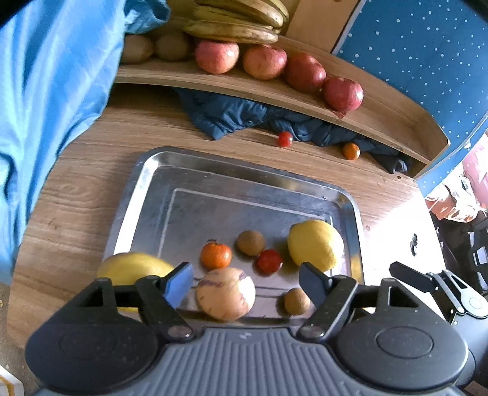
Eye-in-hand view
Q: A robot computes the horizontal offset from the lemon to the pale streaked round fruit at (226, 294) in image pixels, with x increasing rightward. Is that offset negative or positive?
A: negative
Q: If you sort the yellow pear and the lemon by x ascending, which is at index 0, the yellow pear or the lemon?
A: the yellow pear
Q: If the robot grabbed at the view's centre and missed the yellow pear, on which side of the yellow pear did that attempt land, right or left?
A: right
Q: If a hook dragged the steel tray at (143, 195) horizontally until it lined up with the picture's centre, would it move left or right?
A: right
